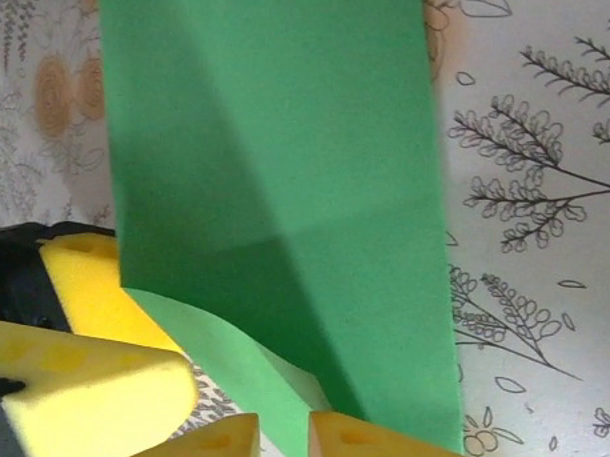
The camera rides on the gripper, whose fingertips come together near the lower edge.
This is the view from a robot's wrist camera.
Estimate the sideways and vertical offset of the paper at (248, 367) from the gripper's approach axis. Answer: Left by 0.9cm and down by 2.3cm.
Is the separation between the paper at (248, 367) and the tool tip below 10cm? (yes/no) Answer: Yes.
